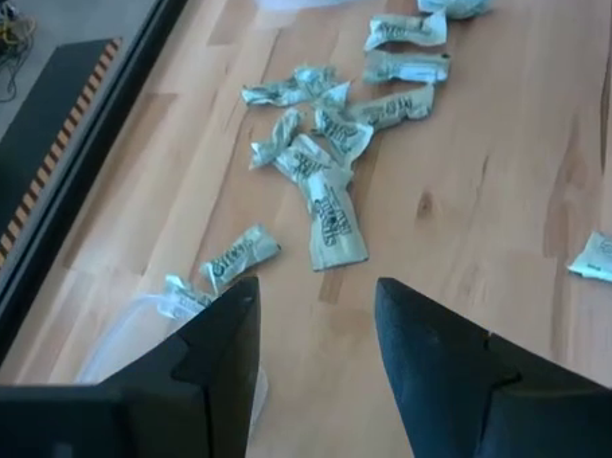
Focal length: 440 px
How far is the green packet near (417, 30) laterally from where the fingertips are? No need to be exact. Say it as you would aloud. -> right by eight centimetres
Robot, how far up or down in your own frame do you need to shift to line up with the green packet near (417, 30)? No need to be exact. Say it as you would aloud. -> up by eight centimetres
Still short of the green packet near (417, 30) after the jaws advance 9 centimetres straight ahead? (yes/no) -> yes
